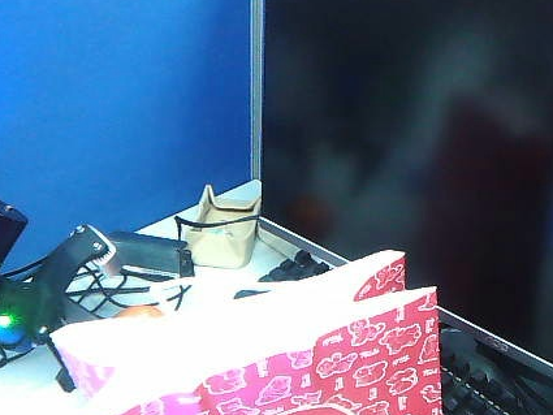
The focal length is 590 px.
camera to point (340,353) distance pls About 39 cm
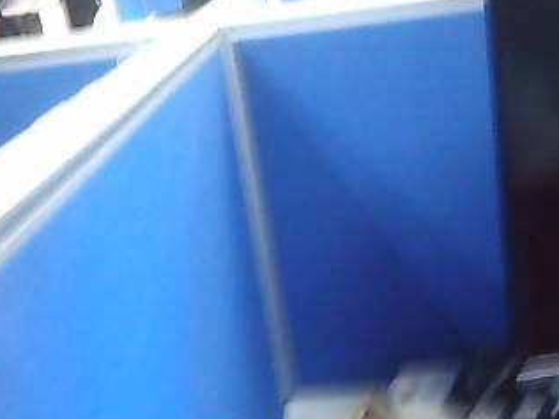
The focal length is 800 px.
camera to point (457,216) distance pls About 88 cm
